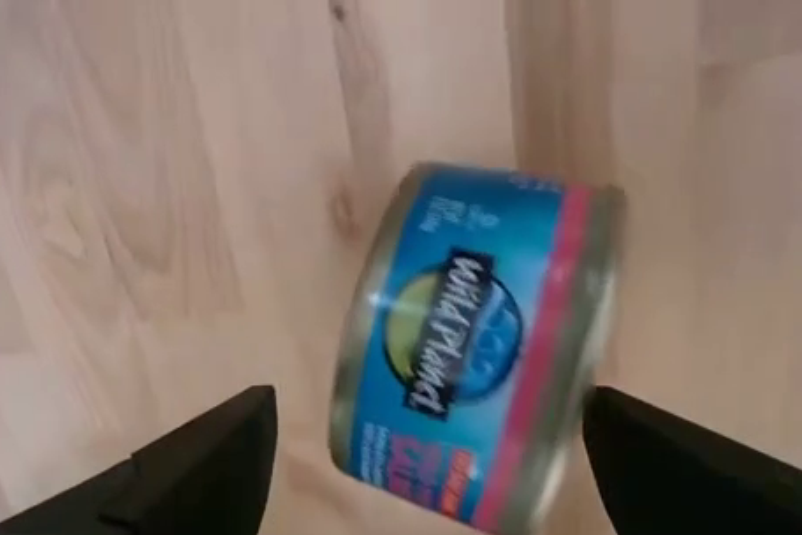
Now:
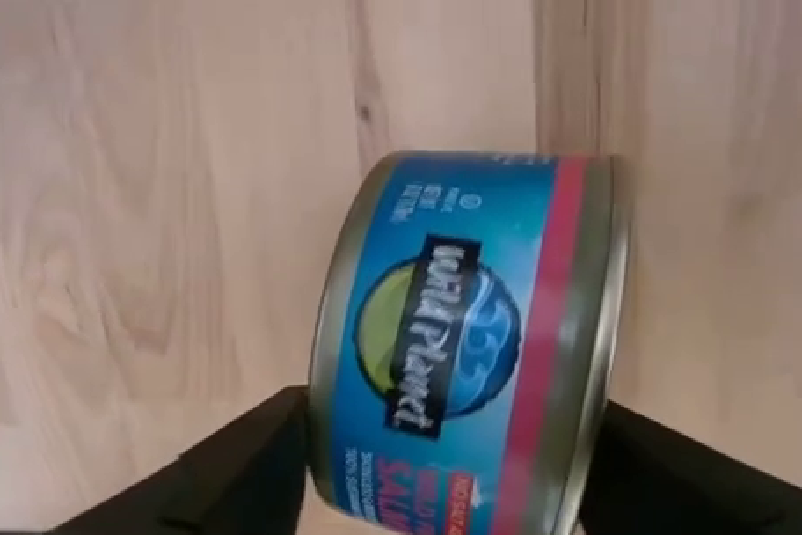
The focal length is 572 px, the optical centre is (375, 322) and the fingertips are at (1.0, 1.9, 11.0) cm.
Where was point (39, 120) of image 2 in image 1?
[24, 48]
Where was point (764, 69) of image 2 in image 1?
out of view
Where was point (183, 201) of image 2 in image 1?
[171, 119]
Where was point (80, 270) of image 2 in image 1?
[79, 196]
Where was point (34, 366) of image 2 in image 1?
[45, 294]
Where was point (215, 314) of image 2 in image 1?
[211, 229]
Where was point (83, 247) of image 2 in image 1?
[80, 172]
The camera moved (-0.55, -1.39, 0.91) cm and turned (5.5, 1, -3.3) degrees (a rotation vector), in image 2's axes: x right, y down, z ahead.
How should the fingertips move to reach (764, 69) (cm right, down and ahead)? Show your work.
Match in image 1: out of view, so can't triangulate
Estimated depth ~ 13.8 cm
Right of the camera = (x - centre x) * depth / focal length = (764 - 375) * 13.8 / 572 = 9.4 cm
Down from the camera = (y - centre y) * depth / focal length = (69 - 322) * 13.8 / 572 = -6.1 cm
From the fingertips = (right, down, depth) - fingertips = (9.4, -6.1, 13.8) - (1.0, 1.9, 11.0) = (8.4, -8.0, 2.8) cm
Between the fingers? no
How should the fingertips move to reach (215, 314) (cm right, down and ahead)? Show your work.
Match in image 1: (211, 229)
Lens distortion: small
Without the rotation = (211, 229) rotated by (-5.5, -1, 3.3) degrees = (206, 275)
Shift in y = 275 - 314 = -39 px
Pixels from centre = 275 - 322 = -47 px
Depth = (focal length * move down - pixels from centre * move ahead) / shift = (572 * (-1.39) - (-47) * 0.91) / (-39) = (-795.08 - (-42.77)) / (-39) = -752.31 / (-39) = 19.3 cm
Right of the camera = (x - centre x) * depth / focal length = (215 - 375) * 19.3 / 572 = -5.4 cm
Down from the camera = (y - centre y) * depth / focal length = (314 - 322) * 19.3 / 572 = -0.3 cm
From the fingertips = (right, down, depth) - fingertips = (-5.4, -0.3, 19.3) - (1.0, 1.9, 11.0) = (-6.4, -2.2, 8.3) cm
Between the fingers? no
